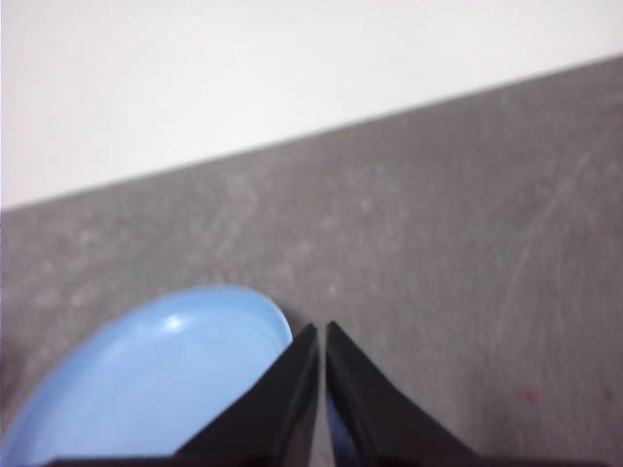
Q: How big is the sideways gap from the hand to the blue plate @ (154, 377), and which way (centimetres)?
A: Left by 12.4 cm
Q: Question for the scene: gripper goes 6.7 cm ahead in its facing direction — is the blue plate @ (154, 377) still beyond it? Answer yes or no.
A: Yes
